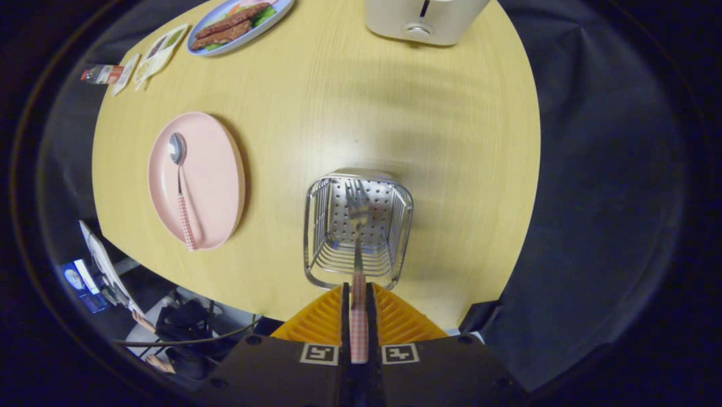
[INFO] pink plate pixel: (x=211, y=179)
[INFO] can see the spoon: yes
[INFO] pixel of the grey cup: not found
